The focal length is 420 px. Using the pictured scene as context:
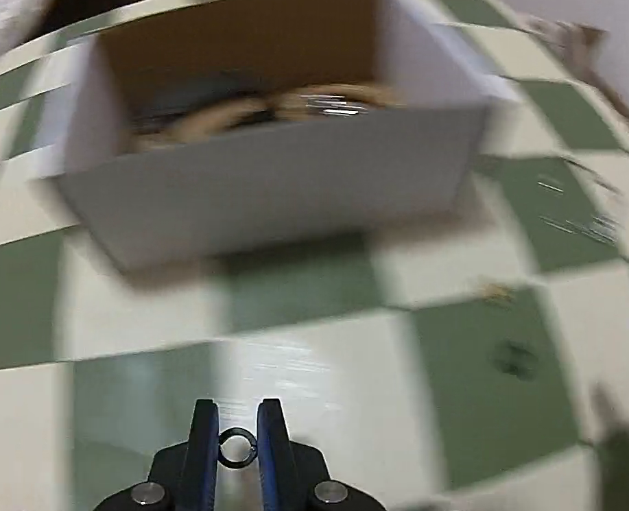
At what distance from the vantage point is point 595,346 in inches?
6.38

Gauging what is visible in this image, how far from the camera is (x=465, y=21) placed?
1.024 feet

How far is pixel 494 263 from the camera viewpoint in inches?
7.22

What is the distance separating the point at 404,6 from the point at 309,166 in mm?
120

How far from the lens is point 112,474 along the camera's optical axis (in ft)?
0.426

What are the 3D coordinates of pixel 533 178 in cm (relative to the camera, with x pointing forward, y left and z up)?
(21.3, -12.6, 4.5)

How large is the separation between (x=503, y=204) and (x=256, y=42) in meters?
0.156

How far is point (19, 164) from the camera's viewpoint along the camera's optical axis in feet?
0.725

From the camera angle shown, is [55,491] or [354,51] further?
[354,51]

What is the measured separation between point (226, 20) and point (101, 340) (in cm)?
17.3

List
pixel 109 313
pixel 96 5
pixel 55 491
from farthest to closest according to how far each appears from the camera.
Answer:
1. pixel 96 5
2. pixel 109 313
3. pixel 55 491

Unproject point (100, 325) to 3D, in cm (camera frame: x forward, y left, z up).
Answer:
(16.3, 9.2, -2.9)

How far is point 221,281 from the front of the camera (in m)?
0.176

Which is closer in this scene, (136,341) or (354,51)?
(136,341)

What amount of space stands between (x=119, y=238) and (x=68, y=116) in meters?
0.055

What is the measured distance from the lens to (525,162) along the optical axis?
0.219 m

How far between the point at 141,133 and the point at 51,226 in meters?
0.076

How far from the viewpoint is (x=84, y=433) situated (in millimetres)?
138

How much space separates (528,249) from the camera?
0.188m

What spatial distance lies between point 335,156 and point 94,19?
35.4 centimetres

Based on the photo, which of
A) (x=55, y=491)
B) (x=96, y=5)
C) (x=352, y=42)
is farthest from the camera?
(x=96, y=5)

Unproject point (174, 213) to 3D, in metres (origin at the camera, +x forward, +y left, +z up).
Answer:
(0.152, 0.052, 0.016)

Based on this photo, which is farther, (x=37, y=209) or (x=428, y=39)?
(x=37, y=209)
